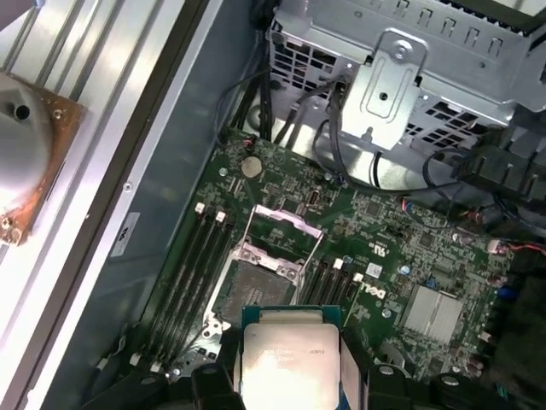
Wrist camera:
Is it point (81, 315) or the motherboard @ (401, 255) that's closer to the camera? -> Point (81, 315).
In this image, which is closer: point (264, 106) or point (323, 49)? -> Point (323, 49).
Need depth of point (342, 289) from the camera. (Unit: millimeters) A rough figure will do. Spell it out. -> Three hundred thirteen millimetres.
